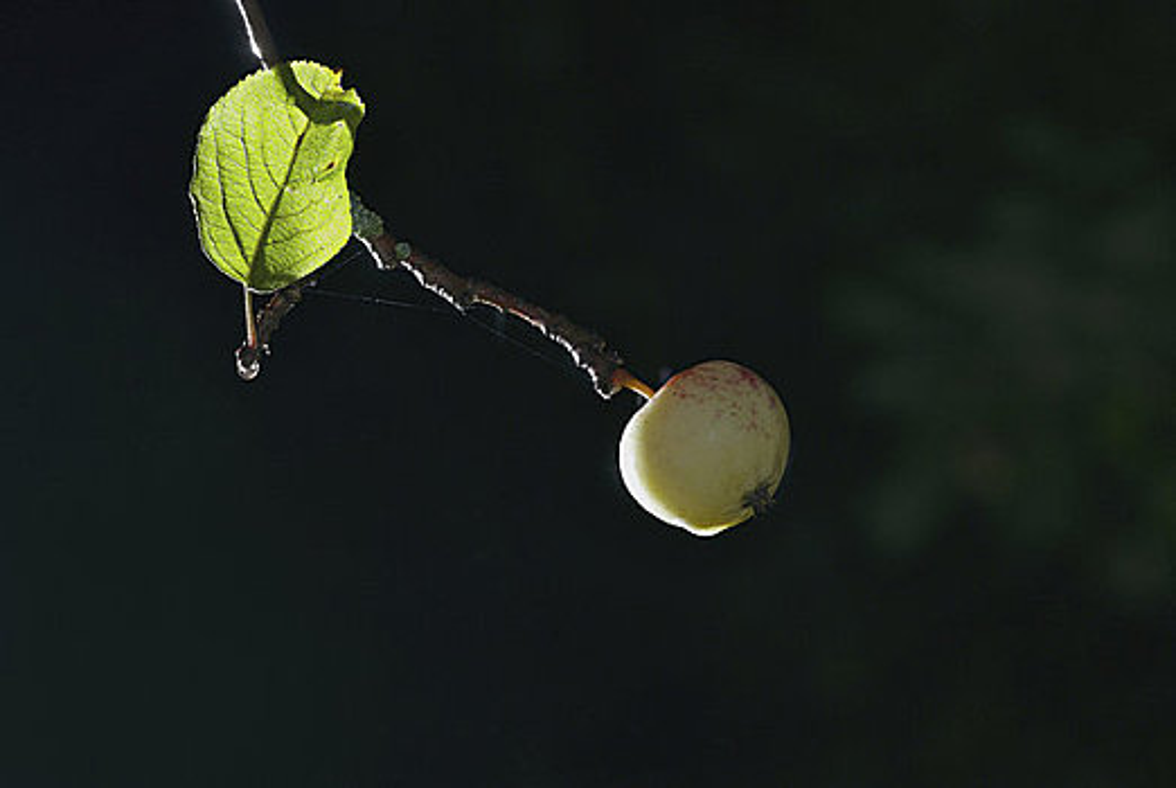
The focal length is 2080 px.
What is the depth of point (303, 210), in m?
0.417
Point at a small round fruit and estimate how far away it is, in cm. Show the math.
Pixel: (706, 449)
Edges: (647, 509), (767, 383)
Apparent size = √((767 - 647)² + (509 - 383)²) = 174 px
True size ≈ 4.0 cm
Depth = focal length · true size / apparent size = 2080 · 4.0 / 174 = 47.8 cm
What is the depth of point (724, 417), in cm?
47.3
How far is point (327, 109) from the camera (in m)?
0.410
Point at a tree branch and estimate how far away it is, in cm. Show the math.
Pixel: (514, 307)
Edges: (352, 197), (652, 390)
Apparent size = √((652 - 352)² + (390 - 197)²) = 357 px
True size ≈ 7.5 cm
Depth = focal length · true size / apparent size = 2080 · 7.5 / 357 = 43.7 cm
